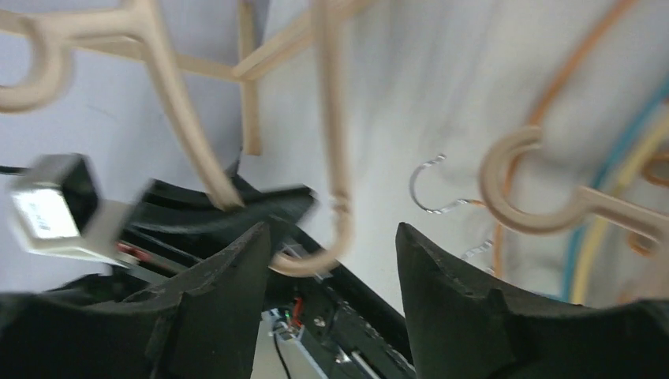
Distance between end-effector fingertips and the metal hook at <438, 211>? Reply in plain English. Estimated at 21.7 centimeters.
